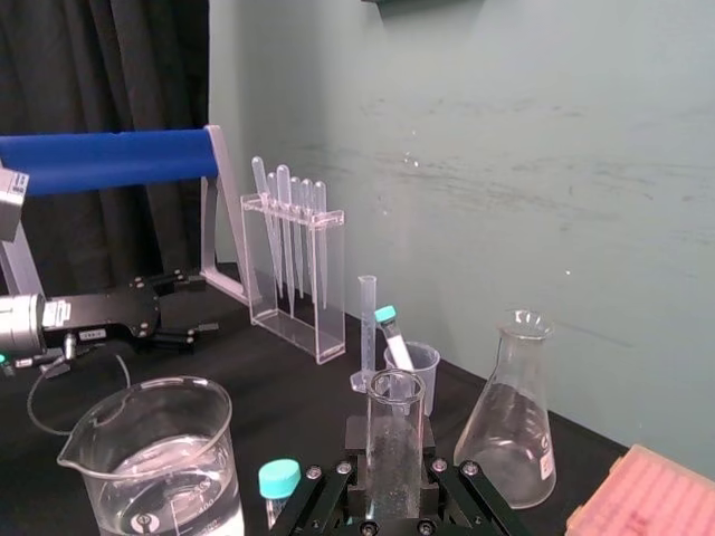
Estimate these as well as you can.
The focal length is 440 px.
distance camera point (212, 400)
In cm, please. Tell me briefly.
The estimated depth of point (212, 400) from the camera is 31.0cm.
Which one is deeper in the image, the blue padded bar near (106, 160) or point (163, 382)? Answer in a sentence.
In this photo, of point (163, 382) and the blue padded bar near (106, 160), the more distant one is the blue padded bar near (106, 160).
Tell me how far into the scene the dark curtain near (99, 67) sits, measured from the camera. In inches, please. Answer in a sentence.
From where the picture was taken, the dark curtain near (99, 67) is about 37.1in away.
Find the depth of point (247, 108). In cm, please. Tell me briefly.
Looking through the camera, point (247, 108) is about 128.1cm away.
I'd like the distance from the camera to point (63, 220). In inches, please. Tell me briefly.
Point (63, 220) lies at roughly 40.4in from the camera.
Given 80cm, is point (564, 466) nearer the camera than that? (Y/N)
Y
